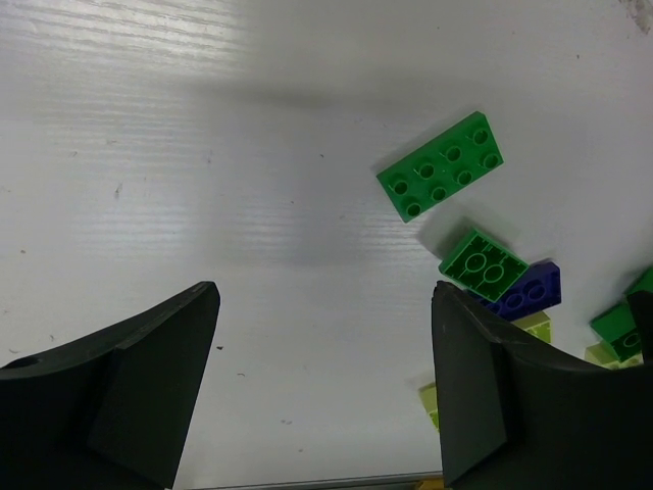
1. If a robot correctly reported which side of the green brick at [615, 327] the long dark green lego at [463, 153] is on, what did it report, left or right?
A: left
B: right
A: left
2. Seen from the camera, in which direction would pushing the green brick at [615, 327] sideways first bring it nearer to the long dark green lego at [463, 153]: right or left?
A: left
B: right
A: left
3. If the photo is trimmed a little at a time from the bottom, which of the long dark green lego at [463, 153] or the green brick at [615, 327] gets cut off first?
A: the green brick
B: the long dark green lego
A: the green brick
